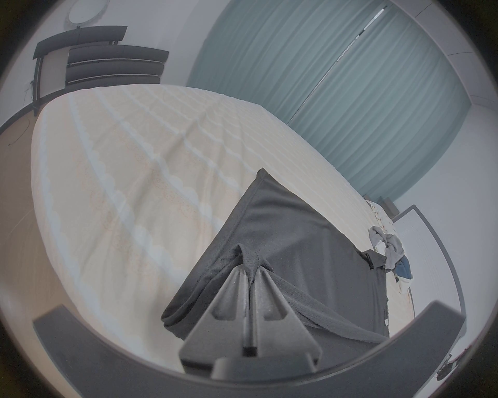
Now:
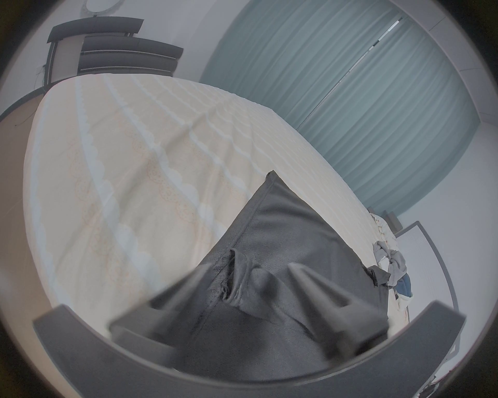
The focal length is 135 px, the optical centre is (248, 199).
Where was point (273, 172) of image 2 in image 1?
[262, 169]
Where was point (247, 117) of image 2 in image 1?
[237, 117]
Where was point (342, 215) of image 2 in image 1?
[334, 203]
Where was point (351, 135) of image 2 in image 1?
[342, 124]
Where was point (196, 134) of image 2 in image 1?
[190, 141]
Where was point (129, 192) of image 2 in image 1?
[140, 198]
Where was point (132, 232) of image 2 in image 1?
[146, 230]
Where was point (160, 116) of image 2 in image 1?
[156, 127]
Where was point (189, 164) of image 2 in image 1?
[187, 169]
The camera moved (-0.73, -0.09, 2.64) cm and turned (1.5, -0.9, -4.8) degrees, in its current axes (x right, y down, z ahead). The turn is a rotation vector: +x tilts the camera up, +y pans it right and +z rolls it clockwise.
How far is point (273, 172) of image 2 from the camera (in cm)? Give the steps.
Match in image 1: (262, 169)
Lens distortion: small
With the camera's turn undone = (262, 169) rotated by (-1.5, 0.9, 4.8) degrees = (266, 174)
Parallax in x = 266 - 273 = -7 px, too small to triangulate
Depth by eye ≈ 25.5 cm
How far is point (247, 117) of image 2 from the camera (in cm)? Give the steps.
Match in image 1: (237, 117)
Lens distortion: too large to triangulate
Depth by eye ≈ 44.5 cm
